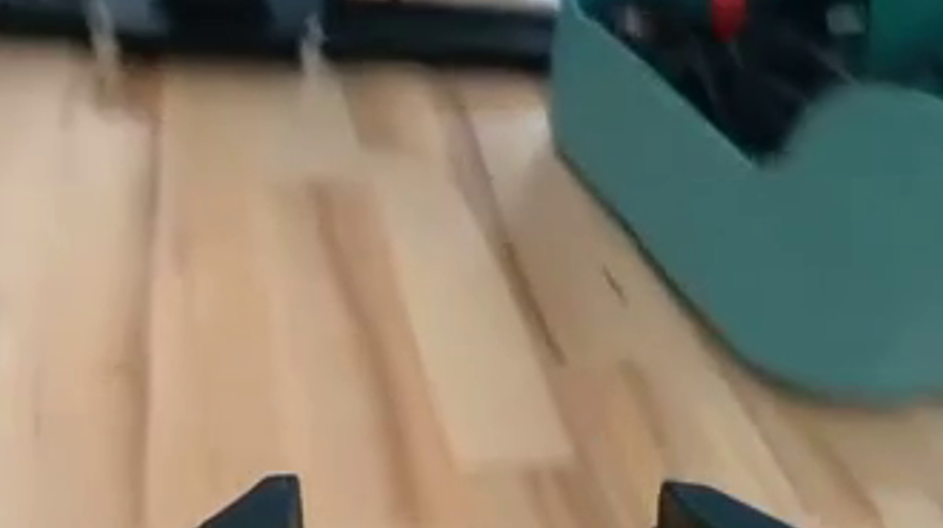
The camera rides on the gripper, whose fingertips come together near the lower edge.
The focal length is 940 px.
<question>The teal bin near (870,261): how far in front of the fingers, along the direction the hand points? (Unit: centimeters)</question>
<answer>18.3</answer>
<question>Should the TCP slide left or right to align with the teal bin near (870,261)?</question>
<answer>right</answer>
